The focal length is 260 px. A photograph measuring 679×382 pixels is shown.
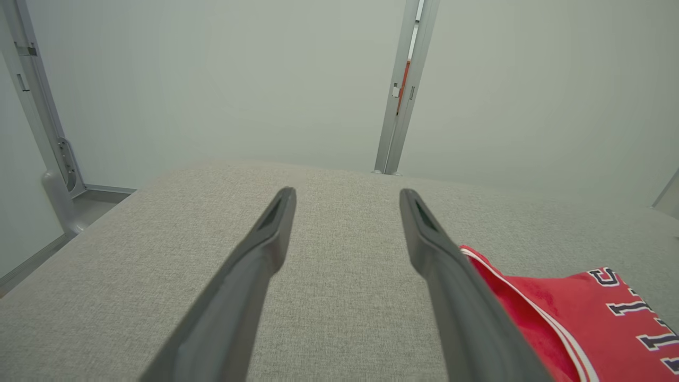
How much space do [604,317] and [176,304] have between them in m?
0.378

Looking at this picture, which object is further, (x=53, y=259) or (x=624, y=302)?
(x=53, y=259)

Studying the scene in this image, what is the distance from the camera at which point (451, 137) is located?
781 millimetres

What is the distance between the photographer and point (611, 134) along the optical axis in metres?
0.759

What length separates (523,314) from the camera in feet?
0.714

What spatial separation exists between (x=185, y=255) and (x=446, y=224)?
0.323m

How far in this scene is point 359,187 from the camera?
0.433m

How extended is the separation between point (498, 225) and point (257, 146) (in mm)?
675

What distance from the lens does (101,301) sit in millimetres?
218

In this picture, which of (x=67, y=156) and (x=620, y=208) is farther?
(x=67, y=156)

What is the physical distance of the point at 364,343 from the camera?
0.209 meters

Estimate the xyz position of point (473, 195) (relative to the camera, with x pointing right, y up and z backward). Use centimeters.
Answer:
(24.1, -2.2, -46.0)

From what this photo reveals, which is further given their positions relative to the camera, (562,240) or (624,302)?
(562,240)

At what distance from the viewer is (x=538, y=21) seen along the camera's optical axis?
633mm

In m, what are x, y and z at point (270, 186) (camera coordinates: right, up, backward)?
(-0.108, -0.005, -0.408)

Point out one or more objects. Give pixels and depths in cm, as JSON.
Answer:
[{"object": "jersey", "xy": [573, 318], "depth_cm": 21.5}]

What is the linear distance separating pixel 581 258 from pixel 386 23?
630 mm

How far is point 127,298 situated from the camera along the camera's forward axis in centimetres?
22.2
